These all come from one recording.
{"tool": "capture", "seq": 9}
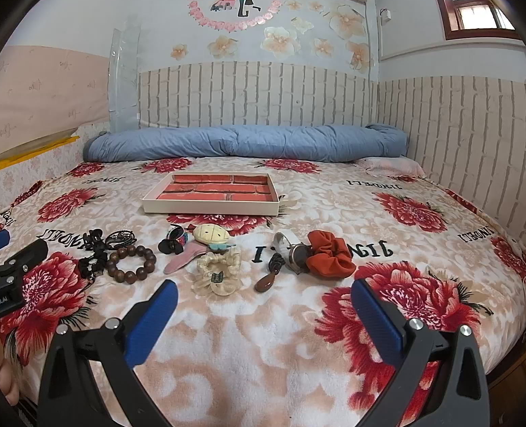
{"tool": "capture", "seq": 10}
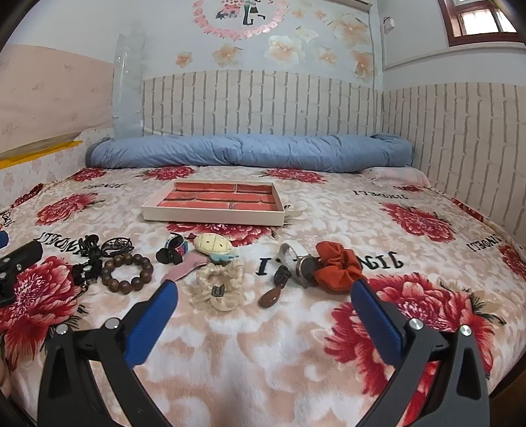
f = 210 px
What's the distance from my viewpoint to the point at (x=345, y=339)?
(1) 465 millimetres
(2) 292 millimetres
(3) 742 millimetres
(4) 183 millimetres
(4) 183 millimetres
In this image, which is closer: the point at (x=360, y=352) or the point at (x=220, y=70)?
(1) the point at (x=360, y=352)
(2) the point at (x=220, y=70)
(1) the point at (x=360, y=352)
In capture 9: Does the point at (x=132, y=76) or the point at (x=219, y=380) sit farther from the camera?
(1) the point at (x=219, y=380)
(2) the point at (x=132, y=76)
(2) the point at (x=132, y=76)
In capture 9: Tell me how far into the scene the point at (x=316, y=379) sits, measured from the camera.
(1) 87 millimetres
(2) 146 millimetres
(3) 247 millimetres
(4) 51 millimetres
(2) 146 millimetres
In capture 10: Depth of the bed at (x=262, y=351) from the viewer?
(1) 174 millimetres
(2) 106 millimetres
(1) 174 millimetres
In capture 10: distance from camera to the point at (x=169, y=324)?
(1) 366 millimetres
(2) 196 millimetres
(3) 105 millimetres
(2) 196 millimetres
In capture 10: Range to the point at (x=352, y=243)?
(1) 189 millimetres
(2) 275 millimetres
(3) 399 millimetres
(3) 399 millimetres
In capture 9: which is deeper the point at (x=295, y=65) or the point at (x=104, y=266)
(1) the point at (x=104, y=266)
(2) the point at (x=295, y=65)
(2) the point at (x=295, y=65)
